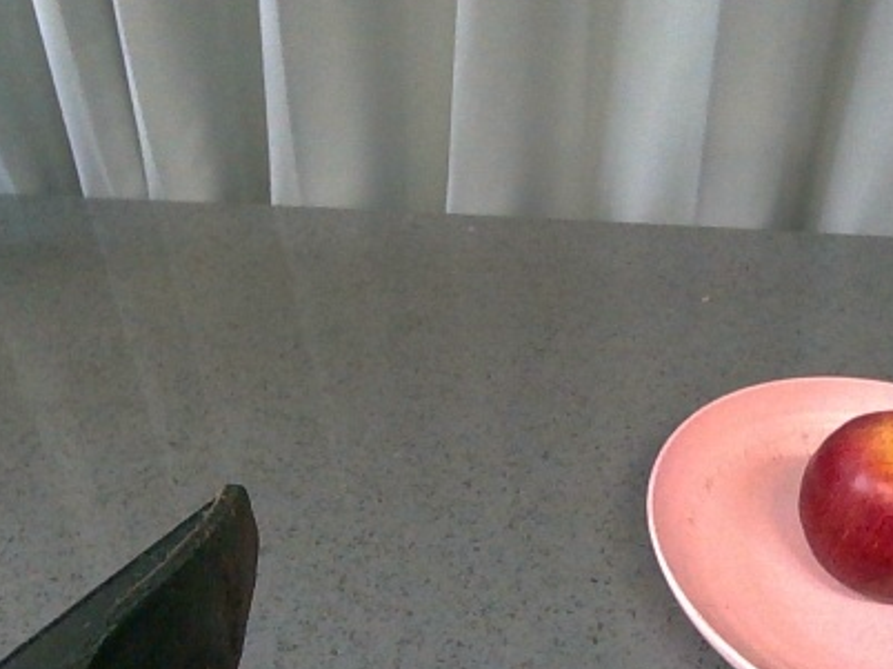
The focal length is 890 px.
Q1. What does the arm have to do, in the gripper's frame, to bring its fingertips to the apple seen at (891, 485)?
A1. right: 0.141 m; down: 0.161 m; forward: 0.202 m

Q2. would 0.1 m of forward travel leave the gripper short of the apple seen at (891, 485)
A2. yes

